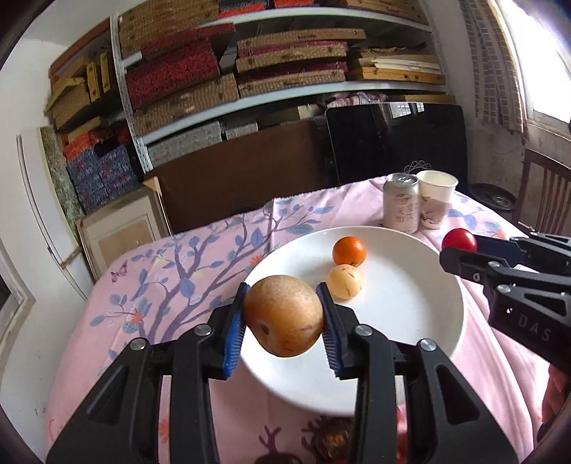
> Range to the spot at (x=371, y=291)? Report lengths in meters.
Roughly 0.245 m.
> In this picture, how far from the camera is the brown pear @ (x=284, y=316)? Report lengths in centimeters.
The brown pear @ (x=284, y=316) sits about 8.6 cm away.
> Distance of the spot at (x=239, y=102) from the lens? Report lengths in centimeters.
It's about 87.5 cm away.
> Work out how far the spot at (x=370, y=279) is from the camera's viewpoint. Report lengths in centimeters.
I'd say 26.1 cm.
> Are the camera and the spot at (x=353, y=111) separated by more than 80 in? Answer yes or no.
No.
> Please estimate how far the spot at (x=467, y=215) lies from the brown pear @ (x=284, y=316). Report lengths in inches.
I get 16.0 in.
